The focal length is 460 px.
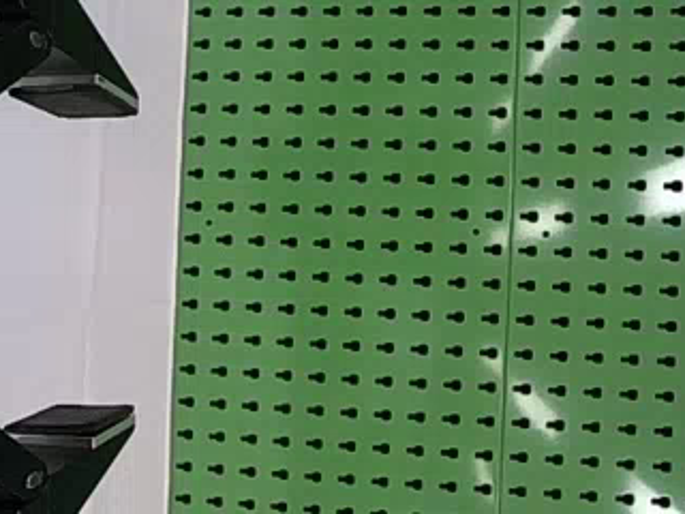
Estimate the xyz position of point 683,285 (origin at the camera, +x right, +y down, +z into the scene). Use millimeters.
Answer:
(470, 40, 623)

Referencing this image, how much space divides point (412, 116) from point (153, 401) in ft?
1.827

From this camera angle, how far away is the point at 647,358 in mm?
629

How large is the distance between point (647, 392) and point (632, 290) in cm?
14.3

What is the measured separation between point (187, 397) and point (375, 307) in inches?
12.72

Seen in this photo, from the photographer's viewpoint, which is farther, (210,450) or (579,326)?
(210,450)

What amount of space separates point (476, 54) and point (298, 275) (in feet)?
1.357

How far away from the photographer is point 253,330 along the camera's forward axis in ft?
2.293

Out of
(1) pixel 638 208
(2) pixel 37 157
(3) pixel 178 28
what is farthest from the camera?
(3) pixel 178 28

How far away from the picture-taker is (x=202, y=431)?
0.701m

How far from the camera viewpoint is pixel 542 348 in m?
0.648

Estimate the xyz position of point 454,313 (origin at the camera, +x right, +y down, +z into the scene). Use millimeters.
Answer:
(164, 83, 670)

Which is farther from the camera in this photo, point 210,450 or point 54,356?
point 210,450

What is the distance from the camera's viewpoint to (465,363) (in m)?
0.663

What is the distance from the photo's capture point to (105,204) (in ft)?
1.742

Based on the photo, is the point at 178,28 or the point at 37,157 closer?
the point at 37,157

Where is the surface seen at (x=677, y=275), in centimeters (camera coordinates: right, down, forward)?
(46.2, 2.5, 62.4)

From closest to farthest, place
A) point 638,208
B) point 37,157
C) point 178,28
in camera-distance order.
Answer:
point 37,157
point 638,208
point 178,28

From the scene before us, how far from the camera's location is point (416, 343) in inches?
26.40

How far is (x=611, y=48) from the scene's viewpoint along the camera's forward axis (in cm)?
64.4

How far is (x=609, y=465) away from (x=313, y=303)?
1.562 feet

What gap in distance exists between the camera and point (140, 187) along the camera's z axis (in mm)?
601

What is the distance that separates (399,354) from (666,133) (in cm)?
48.2
